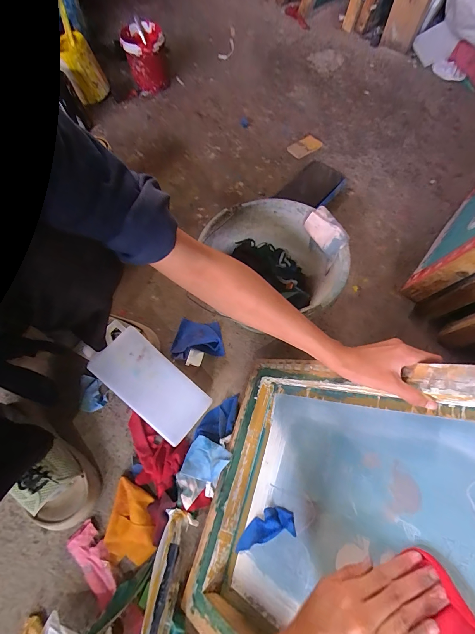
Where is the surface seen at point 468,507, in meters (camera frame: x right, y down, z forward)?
(0.223, 0.184, 0.283)

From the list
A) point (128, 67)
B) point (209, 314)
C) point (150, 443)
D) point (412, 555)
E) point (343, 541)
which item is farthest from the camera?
point (128, 67)

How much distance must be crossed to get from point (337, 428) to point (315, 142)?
0.745 metres

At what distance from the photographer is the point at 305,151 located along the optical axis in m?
0.790

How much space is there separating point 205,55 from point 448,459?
4.332 feet

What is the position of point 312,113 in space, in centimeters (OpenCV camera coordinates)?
(22.0, -59.6, 85.9)

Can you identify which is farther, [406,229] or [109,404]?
[406,229]

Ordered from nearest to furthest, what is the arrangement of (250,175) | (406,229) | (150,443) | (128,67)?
(150,443), (406,229), (250,175), (128,67)

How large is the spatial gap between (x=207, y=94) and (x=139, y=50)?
0.699 ft

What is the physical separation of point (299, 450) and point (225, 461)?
0.120m

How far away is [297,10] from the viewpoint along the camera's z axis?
110.0 cm

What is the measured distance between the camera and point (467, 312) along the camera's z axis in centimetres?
50.7

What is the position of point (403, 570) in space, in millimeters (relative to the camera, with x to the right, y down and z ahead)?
(163, 249, 287)

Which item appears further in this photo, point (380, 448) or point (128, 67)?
point (128, 67)

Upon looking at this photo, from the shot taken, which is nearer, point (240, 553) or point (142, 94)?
point (240, 553)

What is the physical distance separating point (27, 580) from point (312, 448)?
1.585ft

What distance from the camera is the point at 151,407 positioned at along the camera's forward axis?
0.476 meters

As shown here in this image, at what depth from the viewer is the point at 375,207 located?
0.717m

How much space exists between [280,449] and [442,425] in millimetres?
227

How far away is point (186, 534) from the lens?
0.464 meters

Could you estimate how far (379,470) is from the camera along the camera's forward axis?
350 millimetres

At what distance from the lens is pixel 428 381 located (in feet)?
1.057

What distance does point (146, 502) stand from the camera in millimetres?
476
